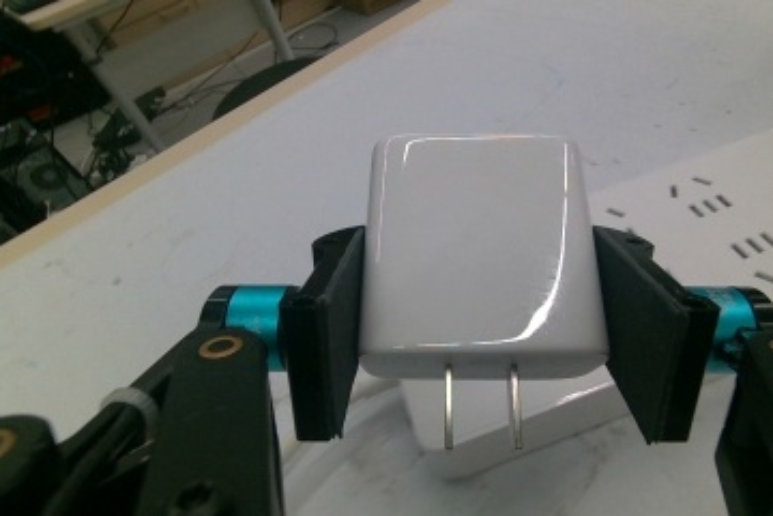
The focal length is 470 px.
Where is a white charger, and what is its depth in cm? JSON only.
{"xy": [475, 259], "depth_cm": 8.5}
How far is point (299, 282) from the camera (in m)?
0.253
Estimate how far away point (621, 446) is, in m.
0.167
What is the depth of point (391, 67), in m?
0.406
